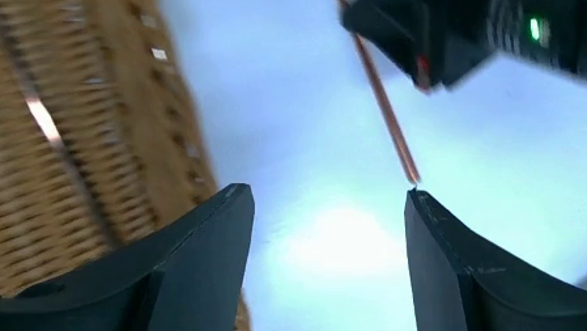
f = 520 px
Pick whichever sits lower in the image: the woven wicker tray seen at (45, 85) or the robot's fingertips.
the robot's fingertips
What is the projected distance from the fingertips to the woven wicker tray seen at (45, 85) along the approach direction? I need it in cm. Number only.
9.2
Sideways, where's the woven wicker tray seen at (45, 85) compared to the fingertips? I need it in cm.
left by 13.9
